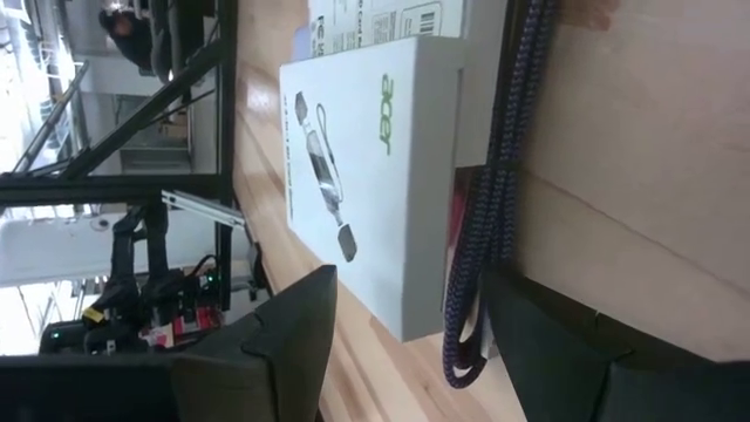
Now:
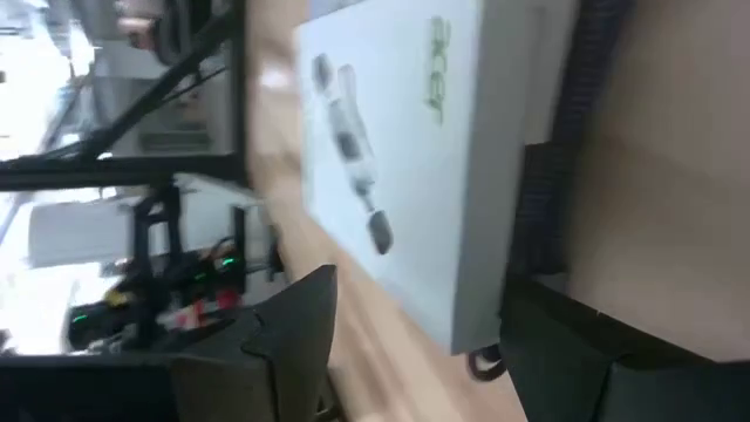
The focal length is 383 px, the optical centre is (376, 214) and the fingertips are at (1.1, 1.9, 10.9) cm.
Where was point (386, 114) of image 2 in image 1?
[350, 147]
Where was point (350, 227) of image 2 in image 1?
[324, 239]
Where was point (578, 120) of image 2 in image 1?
[511, 146]
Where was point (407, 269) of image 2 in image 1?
[371, 273]
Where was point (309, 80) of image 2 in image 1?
[290, 111]
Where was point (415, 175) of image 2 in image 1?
[377, 194]
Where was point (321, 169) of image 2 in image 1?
[299, 189]
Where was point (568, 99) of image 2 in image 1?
[502, 128]
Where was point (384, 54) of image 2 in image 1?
[353, 98]
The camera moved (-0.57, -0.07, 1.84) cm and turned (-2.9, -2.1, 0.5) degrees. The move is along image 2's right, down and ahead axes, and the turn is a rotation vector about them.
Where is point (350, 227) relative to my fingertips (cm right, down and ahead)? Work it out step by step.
In image 1: (324, 239)
Lens distortion: small
With the camera's turn undone = (324, 239) rotated by (2.9, 2.1, -0.5) degrees = (338, 220)
Shift in x = 338 - 350 = -12 px
Pixels from centre = 338 - 376 = -38 px
Depth = (focal length · move right - pixels from centre · move ahead) / shift = (383 · (-0.57) - (-38) · 1.84) / (-12) = (-218.31 - (-69.92)) / (-12) = -148.39 / (-12) = 12.4 cm
Right of the camera = (x - centre x) · depth / focal length = (350 - 376) · 12.4 / 383 = -0.8 cm
Down from the camera = (y - centre y) · depth / focal length = (227 - 214) · 12.4 / 383 = 0.4 cm
Offset = (right, down, depth) - fingertips = (-0.8, 0.4, 12.4) - (1.1, 1.9, 10.9) = (-1.9, -1.5, 1.5) cm
Between the fingers? no
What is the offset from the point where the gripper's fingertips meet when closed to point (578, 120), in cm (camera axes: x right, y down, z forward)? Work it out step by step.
In image 1: (511, 146)
Lens distortion: small
With the camera's turn undone = (511, 146) rotated by (2.9, 2.1, -0.5) degrees = (528, 123)
Shift in x = 528 - 578 = -50 px
Pixels from centre = 528 - 376 = 152 px
Depth = (focal length · move right - pixels from centre · move ahead) / shift = (383 · (-0.57) - 152 · 1.84) / (-50) = (-218.31 - 279.68) / (-50) = -497.99 / (-50) = 10.0 cm
Right of the camera = (x - centre x) · depth / focal length = (578 - 376) · 10.0 / 383 = 5.3 cm
Down from the camera = (y - centre y) · depth / focal length = (120 - 214) · 10.0 / 383 = -2.5 cm
Offset = (right, down, depth) - fingertips = (5.3, -2.5, 10.0) - (1.1, 1.9, 10.9) = (4.2, -4.4, -0.9) cm
Between the fingers? no
